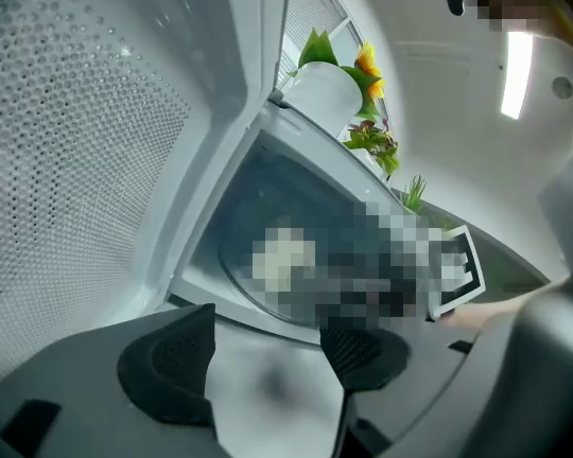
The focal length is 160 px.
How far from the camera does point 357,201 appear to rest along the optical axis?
0.18 meters

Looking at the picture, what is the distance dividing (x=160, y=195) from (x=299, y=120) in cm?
13.3

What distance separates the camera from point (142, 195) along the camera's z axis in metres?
0.06

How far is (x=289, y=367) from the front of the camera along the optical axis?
0.17 m

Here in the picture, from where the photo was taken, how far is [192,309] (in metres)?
0.07

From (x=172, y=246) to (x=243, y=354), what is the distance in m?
0.15

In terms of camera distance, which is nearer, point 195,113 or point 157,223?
point 195,113

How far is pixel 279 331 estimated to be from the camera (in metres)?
0.20

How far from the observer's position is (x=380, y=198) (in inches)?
6.96

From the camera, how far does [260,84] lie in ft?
0.25

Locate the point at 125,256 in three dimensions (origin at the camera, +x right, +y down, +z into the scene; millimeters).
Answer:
(-85, 15, 61)

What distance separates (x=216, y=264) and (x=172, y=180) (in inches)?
6.37

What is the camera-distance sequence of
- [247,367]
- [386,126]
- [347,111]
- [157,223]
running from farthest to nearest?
[386,126] > [347,111] > [247,367] > [157,223]

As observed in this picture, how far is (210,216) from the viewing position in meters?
0.14

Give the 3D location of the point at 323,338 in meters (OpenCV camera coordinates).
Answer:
(0.024, 0.068, 0.088)

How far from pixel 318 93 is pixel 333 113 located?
0.101 ft

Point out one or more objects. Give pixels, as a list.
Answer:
- door (69, 168)

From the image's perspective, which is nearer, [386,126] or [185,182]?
[185,182]
